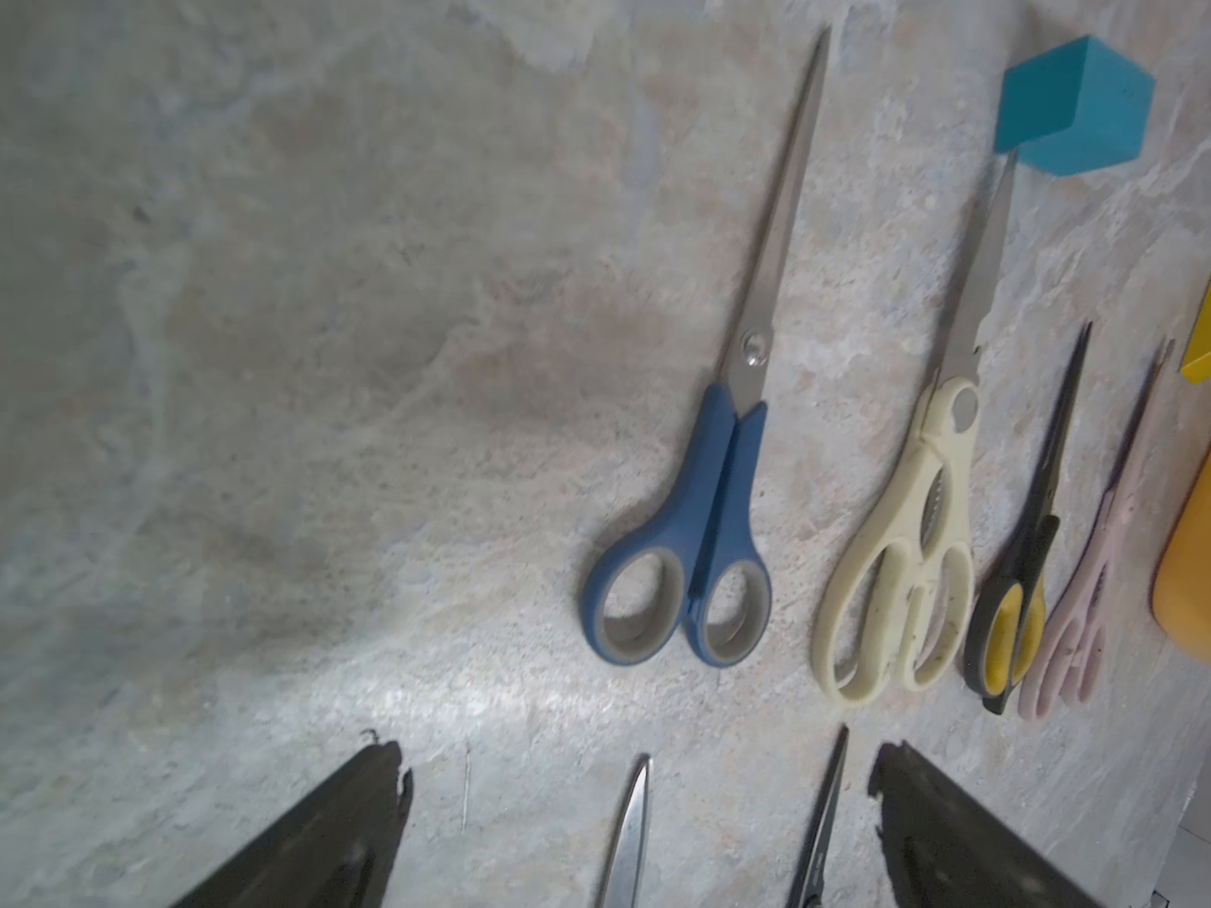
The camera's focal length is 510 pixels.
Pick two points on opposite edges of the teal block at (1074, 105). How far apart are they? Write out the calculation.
True size ≈ 5.1 cm
Edge pixels: (1002, 91), (1146, 120)
Size in pixels = √((1146 − 1002)² + (120 − 91)²) = 147 px
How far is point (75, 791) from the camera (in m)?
0.10
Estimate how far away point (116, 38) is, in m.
0.08
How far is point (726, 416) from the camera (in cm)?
14.2
